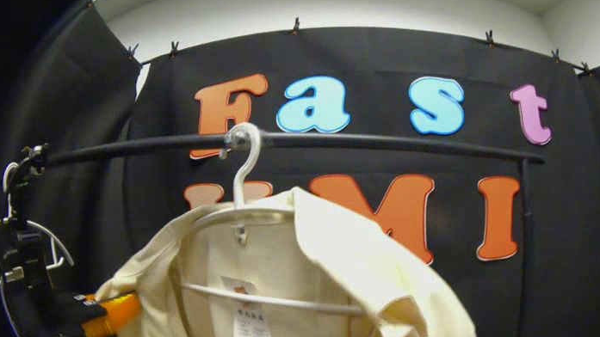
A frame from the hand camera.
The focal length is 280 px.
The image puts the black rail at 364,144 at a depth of thirty-two centimetres.
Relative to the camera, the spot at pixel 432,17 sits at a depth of one hundred ten centimetres.
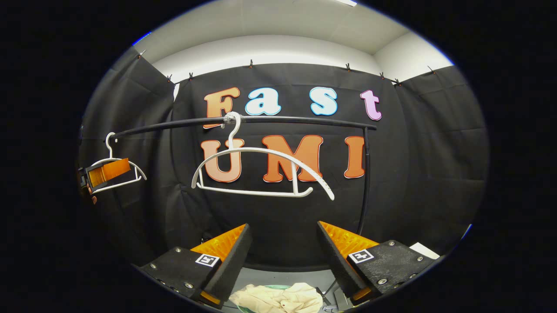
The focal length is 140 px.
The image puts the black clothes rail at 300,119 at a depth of thirty-five centimetres.
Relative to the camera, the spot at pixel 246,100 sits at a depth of ninety centimetres.
